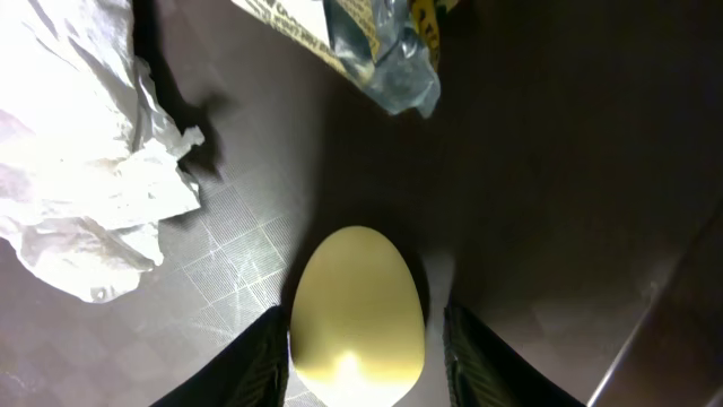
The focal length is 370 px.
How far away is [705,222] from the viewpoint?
0.274ft

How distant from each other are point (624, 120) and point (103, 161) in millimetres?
107

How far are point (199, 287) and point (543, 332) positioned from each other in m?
0.090

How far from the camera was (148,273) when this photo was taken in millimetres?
95

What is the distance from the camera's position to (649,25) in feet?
0.237

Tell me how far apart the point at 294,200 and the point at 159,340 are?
58mm

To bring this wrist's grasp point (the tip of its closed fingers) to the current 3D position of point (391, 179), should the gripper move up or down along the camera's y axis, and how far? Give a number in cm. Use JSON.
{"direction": "up", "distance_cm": 4.0}

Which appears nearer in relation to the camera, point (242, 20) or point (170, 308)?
point (242, 20)

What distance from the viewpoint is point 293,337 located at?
0.091m

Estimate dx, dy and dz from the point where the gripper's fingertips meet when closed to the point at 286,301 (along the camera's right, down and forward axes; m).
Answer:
(-0.018, -0.009, 0.001)

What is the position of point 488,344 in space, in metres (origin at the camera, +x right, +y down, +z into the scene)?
(0.026, 0.028, 0.071)

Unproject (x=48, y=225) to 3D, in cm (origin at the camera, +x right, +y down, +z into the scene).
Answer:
(-6.3, 0.5, 7.3)

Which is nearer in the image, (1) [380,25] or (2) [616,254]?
(1) [380,25]

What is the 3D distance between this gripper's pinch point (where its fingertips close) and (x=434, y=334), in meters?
0.020

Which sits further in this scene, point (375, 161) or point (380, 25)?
point (375, 161)

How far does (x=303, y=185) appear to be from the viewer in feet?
0.280

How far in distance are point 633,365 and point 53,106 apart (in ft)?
0.473

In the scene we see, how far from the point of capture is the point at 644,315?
91 millimetres

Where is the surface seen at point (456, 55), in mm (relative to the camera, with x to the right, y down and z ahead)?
(20, -30, 76)

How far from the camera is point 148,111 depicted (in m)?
0.076

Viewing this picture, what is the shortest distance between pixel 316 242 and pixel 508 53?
5.9 centimetres

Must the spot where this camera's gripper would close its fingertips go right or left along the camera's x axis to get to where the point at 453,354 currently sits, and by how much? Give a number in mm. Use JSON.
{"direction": "right", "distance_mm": 20}

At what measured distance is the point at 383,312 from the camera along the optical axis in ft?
0.275

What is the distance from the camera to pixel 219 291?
0.095 m
